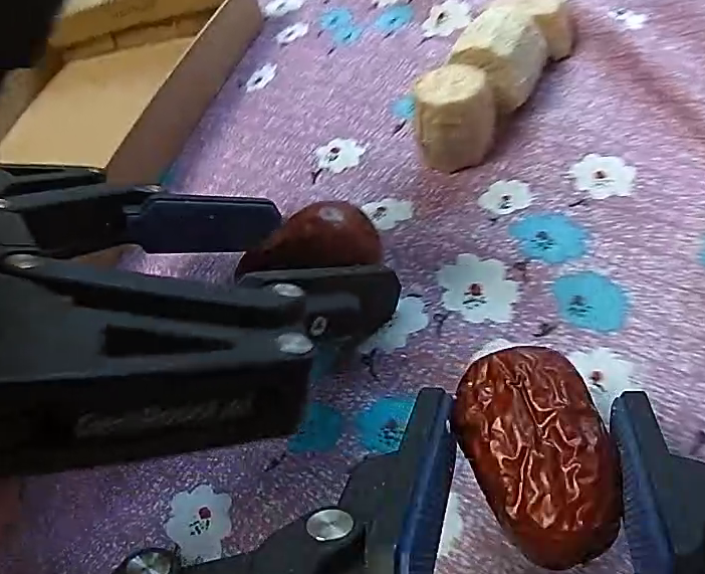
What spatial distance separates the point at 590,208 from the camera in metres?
0.178

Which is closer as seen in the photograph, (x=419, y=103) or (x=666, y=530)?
(x=666, y=530)

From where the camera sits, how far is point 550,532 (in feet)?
0.308

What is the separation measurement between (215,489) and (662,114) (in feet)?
0.624

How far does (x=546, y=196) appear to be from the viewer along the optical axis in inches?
7.43

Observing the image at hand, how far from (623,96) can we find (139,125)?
7.92 inches

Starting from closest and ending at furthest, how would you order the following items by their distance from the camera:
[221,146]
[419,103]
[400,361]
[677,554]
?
[677,554] → [400,361] → [419,103] → [221,146]

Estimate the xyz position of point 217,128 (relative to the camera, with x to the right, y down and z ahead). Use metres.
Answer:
(-0.069, -0.075, 0.293)

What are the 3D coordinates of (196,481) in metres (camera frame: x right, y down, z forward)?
(-0.049, 0.057, 0.177)

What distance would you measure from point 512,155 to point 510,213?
2.8 centimetres

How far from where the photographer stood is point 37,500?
19.8 cm

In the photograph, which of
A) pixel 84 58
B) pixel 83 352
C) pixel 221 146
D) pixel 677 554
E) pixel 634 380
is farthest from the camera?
pixel 84 58

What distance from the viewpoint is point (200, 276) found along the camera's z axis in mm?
228

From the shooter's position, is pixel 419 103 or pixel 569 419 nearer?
pixel 569 419

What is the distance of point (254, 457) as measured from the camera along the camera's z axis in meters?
0.173

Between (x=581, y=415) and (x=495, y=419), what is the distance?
0.052ft

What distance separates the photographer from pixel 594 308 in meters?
0.159

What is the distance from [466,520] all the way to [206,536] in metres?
0.074

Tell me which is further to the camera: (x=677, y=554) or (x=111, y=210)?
(x=111, y=210)

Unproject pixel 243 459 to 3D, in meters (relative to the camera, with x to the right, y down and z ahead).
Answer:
(-0.033, 0.049, 0.174)

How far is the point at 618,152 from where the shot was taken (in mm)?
187

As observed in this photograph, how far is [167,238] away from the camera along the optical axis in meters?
0.196

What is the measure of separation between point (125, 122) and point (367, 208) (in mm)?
188
